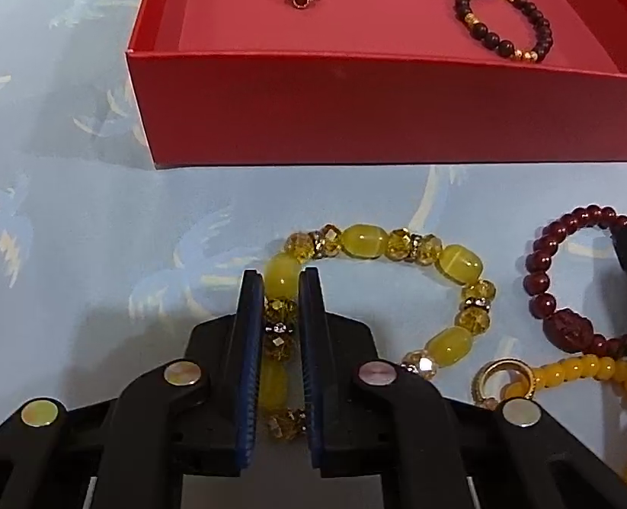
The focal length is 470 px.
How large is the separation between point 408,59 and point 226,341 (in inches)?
3.32

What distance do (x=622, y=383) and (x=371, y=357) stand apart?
103 millimetres

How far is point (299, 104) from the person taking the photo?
0.422 feet

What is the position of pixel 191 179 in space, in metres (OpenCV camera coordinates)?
(-0.040, -0.024, 0.151)

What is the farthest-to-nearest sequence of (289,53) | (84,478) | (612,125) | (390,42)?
(390,42)
(612,125)
(289,53)
(84,478)

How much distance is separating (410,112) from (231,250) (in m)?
0.069

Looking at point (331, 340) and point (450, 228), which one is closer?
point (331, 340)

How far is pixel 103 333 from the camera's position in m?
0.125

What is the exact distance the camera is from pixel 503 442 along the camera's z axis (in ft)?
0.224

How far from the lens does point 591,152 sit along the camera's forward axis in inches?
6.56

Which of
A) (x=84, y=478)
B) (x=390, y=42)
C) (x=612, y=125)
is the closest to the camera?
(x=84, y=478)

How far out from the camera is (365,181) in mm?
157

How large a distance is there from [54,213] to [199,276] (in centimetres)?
5.6

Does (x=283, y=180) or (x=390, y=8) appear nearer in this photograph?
(x=283, y=180)

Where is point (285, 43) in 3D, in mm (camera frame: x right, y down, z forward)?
(-11, -90, 186)

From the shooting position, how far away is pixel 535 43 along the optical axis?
0.210m

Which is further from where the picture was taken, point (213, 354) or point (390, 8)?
point (390, 8)

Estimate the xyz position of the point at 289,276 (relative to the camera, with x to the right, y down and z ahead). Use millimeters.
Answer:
(-7, 7, 135)

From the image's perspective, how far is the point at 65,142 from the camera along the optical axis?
0.501 ft

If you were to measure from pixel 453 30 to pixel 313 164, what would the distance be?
11.6 cm

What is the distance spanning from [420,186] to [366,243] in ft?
0.109

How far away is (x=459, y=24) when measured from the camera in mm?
209

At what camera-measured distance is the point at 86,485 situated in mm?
71
